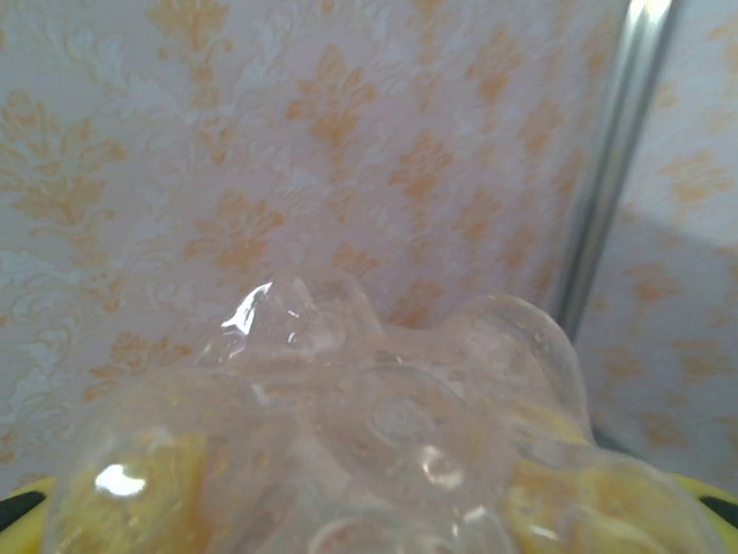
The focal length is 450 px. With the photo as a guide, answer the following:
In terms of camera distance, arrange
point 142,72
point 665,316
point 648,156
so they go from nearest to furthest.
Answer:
point 142,72, point 648,156, point 665,316

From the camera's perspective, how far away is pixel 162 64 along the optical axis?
0.194 metres

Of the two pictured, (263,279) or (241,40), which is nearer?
(241,40)

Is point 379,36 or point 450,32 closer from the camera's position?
point 379,36

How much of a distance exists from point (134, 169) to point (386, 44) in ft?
0.511

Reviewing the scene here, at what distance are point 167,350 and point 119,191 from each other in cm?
9.8

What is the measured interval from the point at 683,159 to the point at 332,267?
365mm

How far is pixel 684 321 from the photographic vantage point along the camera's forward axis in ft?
1.599

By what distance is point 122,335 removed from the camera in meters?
0.239

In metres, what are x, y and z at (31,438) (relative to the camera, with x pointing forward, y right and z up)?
(0.232, -0.171, -0.083)

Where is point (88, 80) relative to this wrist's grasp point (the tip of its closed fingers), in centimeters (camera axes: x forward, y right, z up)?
(8.7, -11.2, 11.4)

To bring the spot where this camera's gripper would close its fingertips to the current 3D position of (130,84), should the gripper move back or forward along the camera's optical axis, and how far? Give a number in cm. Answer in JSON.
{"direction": "forward", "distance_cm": 9.7}

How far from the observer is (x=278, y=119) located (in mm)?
240

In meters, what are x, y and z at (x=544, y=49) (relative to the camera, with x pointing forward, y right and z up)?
(0.350, 0.141, 0.178)

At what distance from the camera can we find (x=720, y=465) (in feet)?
1.684

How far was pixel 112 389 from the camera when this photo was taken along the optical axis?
0.816 feet

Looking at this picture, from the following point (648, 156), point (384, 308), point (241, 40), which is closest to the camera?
point (241, 40)

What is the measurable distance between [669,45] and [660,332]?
30.0 centimetres

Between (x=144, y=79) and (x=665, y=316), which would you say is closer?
(x=144, y=79)

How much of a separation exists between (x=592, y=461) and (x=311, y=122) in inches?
8.85

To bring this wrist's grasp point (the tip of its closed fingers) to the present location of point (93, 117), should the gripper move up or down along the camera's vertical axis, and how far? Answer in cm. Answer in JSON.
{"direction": "up", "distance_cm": 10.2}

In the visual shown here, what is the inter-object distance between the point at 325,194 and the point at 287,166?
0.034 m

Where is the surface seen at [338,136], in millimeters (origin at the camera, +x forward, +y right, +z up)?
(269, -15, 84)

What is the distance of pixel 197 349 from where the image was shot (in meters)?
0.272

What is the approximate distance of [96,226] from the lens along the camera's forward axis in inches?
8.14

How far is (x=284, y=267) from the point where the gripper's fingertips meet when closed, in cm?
20.4

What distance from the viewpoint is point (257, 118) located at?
0.233 meters
